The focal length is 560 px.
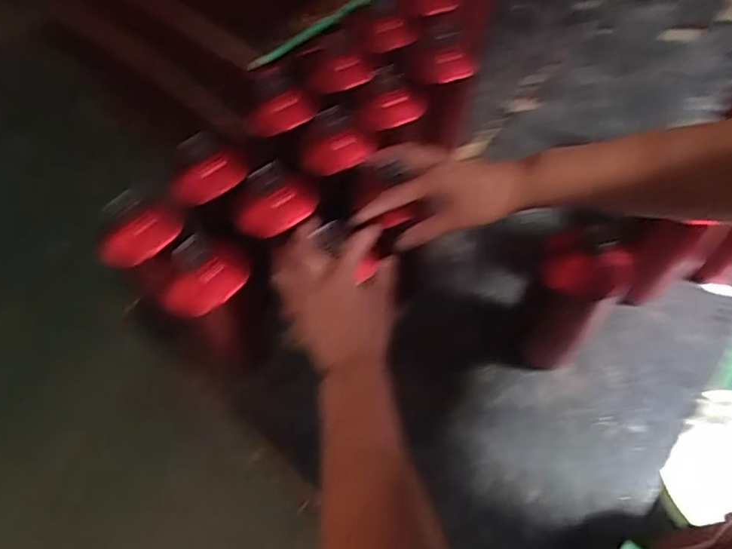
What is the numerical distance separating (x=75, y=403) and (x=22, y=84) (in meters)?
1.065

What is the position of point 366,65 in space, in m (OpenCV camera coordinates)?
(0.000, -0.255, 0.690)

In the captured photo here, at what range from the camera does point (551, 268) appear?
544 mm

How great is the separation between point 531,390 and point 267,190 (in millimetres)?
367

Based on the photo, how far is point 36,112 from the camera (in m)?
1.511

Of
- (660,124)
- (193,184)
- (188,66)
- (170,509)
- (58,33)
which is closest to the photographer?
(193,184)

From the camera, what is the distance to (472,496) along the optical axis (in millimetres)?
573

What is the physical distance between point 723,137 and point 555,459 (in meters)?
0.345

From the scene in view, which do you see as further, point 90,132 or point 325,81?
point 90,132

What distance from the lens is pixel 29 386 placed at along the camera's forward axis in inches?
78.74

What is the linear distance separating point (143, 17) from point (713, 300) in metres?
1.086

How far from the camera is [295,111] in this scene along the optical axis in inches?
25.90

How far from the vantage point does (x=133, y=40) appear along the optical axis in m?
1.182

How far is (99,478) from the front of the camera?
1.768 m

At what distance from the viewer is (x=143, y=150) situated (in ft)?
5.232

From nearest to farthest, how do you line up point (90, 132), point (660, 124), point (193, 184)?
1. point (193, 184)
2. point (660, 124)
3. point (90, 132)

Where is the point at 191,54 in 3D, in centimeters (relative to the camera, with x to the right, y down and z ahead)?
(-35.6, -44.7, 112.9)

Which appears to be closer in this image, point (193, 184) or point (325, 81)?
point (193, 184)

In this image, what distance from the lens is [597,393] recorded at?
0.642 meters

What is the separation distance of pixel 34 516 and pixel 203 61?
1410mm

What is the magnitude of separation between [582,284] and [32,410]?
2.045 meters

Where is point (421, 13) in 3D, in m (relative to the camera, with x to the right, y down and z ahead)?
(0.073, -0.350, 0.761)

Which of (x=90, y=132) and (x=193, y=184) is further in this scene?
(x=90, y=132)
